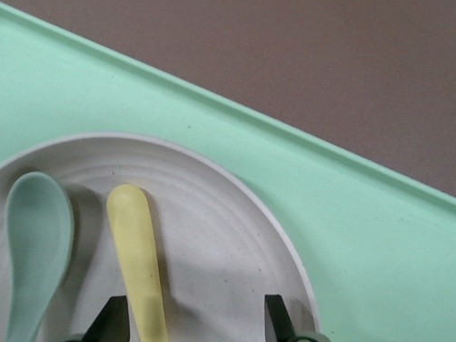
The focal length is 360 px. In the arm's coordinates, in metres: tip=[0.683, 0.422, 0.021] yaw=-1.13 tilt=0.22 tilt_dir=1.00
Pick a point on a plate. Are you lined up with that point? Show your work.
Plate: pixel (227, 254)
Going straight down, the gripper lands at: (201, 303)
Error right in the picture ≈ 0.014 m
Error up in the picture ≈ 0.024 m
Picture right, in the arm's axes = (cos(yaw), sin(yaw)) = (cos(-1.13), sin(-1.13)) = (0.427, -0.904)
Picture up, in the arm's axes = (-sin(yaw), cos(yaw)) = (0.904, 0.427)
Move = error right × picture right + error up × picture up = 0.014 × (0.427, -0.904) + 0.024 × (0.904, 0.427) = (0.028, -0.002) m
New position = tip + move = (0.683, 0.422) + (0.028, -0.002) = (0.711, 0.420) m
Length of the move = √(0.028² + (-0.002)²) = 0.028 m
Lined up (within 0.02 m)? 0.028 ≥ 0.02, so no
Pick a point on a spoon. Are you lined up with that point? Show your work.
Spoon: pixel (39, 214)
Going straight down, the gripper lands at: (201, 303)
Error right in the picture ≈ -0.075 m
Error up in the picture ≈ 0.047 m
Picture right, in the arm's axes = (cos(yaw), sin(yaw)) = (cos(-1.13), sin(-1.13)) = (0.427, -0.904)
Picture up, in the arm's axes = (-sin(yaw), cos(yaw)) = (0.904, 0.427)
Move = error right × picture right + error up × picture up = -0.075 × (0.427, -0.904) + 0.047 × (0.904, 0.427) = (0.010, 0.088) m
New position = tip + move = (0.683, 0.422) + (0.010, 0.088) = (0.693, 0.510) m
Length of the move = √(0.010² + 0.088²) = 0.089 m
Lined up (within 0.02 m)? 0.089 ≥ 0.02, so no
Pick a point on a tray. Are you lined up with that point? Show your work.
Tray: pixel (407, 263)
Going straight down, the gripper lands at: (201, 303)
Error right in the picture ≈ 0.101 m
Error up in the picture ≈ 0.020 m
Picture right, in the arm's axes = (cos(yaw), sin(yaw)) = (cos(-1.13), sin(-1.13)) = (0.427, -0.904)
Picture up, in the arm's axes = (-sin(yaw), cos(yaw)) = (0.904, 0.427)
Move = error right × picture right + error up × picture up = 0.101 × (0.427, -0.904) + 0.020 × (0.904, 0.427) = (0.061, -0.083) m
New position = tip + move = (0.683, 0.422) + (0.061, -0.083) = (0.744, 0.339) m
Length of the move = √(0.061² + (-0.083)²) = 0.103 m
Lined up (within 0.02 m)? 0.103 ≥ 0.02, so no
